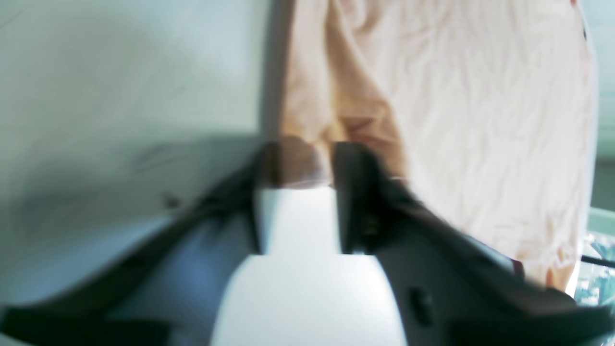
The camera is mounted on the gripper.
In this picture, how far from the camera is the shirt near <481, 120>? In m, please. about 0.238 metres
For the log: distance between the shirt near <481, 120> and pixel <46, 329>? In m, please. about 0.289 metres
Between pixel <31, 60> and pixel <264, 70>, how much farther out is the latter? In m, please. about 0.040 metres
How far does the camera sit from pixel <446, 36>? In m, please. about 0.195 metres
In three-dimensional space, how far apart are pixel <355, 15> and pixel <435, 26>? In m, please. about 0.080 metres
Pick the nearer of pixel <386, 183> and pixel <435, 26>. pixel <386, 183>
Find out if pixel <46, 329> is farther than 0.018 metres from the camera yep
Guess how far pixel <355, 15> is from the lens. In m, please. about 0.142 metres
